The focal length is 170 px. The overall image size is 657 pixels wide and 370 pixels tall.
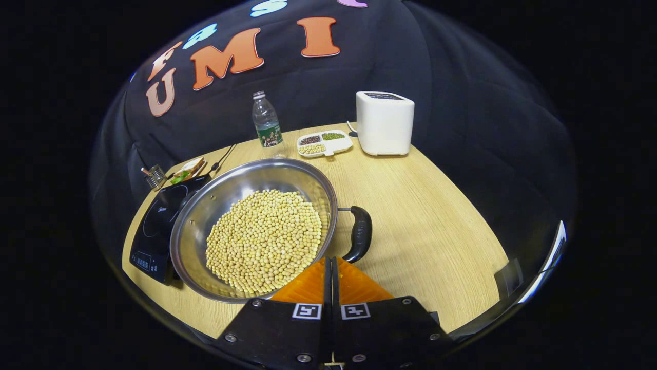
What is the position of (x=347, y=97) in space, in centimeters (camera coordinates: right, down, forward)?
(8.0, -47.0, 63.4)

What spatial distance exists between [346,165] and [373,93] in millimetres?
263

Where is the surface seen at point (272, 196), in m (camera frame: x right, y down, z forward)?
(-0.106, 0.014, 0.297)

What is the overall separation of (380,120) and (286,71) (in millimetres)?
522

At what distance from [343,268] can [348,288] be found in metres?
0.027

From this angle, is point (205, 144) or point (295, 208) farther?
point (205, 144)

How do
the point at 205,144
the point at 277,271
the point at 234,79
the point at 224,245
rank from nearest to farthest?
the point at 277,271 < the point at 224,245 < the point at 234,79 < the point at 205,144

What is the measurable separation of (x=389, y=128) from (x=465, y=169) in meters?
0.577

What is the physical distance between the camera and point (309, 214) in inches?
10.14

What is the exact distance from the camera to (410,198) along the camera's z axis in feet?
0.907

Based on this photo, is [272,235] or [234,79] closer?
[272,235]

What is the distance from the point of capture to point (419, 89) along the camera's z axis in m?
0.585

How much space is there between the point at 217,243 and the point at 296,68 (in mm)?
744

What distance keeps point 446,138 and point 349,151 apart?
1.918 feet

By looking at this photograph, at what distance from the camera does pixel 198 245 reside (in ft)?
0.667

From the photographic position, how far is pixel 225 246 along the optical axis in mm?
216

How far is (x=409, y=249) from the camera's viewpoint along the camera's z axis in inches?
7.81

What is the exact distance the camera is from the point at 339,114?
68.8 cm

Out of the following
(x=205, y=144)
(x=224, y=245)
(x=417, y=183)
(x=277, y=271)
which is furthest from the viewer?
(x=205, y=144)

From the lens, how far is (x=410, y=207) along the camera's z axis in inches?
10.26

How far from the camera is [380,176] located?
33.8cm

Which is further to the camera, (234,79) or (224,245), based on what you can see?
(234,79)

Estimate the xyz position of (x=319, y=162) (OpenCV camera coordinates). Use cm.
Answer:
(-2.6, -7.8, 41.3)
